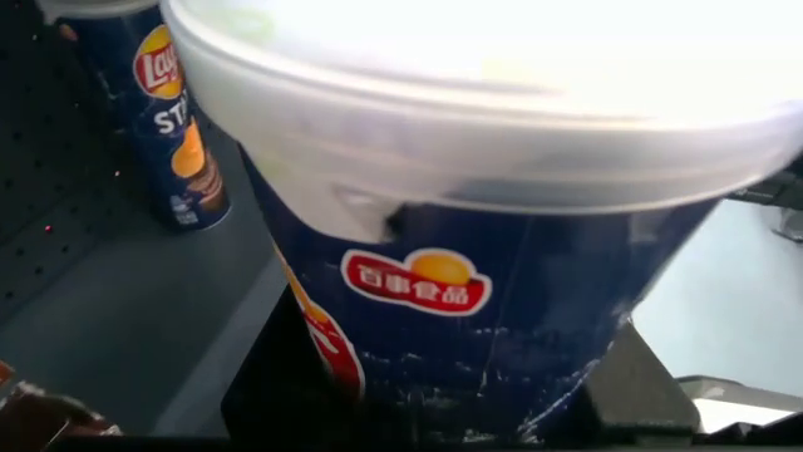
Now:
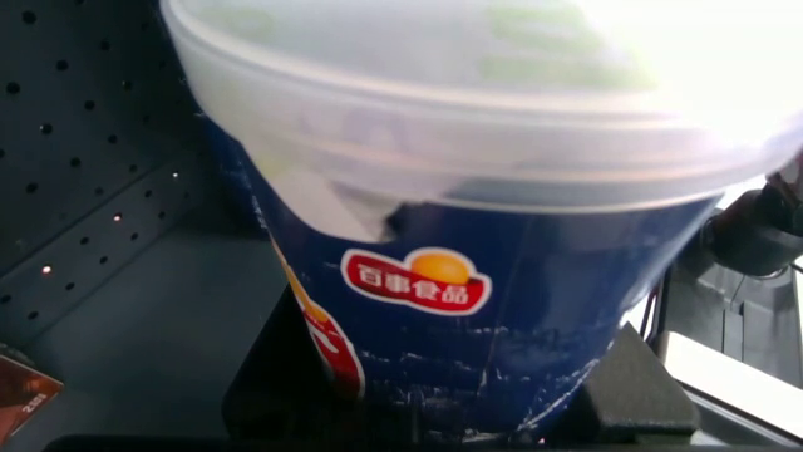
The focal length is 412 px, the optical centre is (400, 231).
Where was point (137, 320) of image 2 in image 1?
[77, 314]
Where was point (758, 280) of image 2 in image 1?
hidden
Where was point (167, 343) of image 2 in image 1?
[108, 325]
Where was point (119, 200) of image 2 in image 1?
[50, 214]
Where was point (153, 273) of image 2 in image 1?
[87, 277]
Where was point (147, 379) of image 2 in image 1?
[93, 354]
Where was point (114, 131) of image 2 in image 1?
[40, 156]
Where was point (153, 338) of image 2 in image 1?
[95, 324]
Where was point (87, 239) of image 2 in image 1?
[22, 251]
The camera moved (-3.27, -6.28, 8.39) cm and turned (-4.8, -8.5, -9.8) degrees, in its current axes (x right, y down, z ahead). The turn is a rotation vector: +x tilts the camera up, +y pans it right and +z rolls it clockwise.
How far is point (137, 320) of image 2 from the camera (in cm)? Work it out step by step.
In image 1: (77, 314)
Lens distortion: small
Corrected for the turn = (77, 314) rotated by (4.8, 8.5, 9.8) degrees = (162, 227)
Disparity in y = 227 - 320 = -93 px
Pixels from centre = 227 - 231 = -4 px
Depth = (focal length × move down - pixels from centre × move ahead) / disparity = (412 × (-6.28) - (-4) × 8.39) / (-93) = (-2587.36 - (-33.56)) / (-93) = -2553.8 / (-93) = 27.5 cm
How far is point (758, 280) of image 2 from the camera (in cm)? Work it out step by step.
In image 1: hidden, so can't triangulate
Depth ≈ 43.7 cm
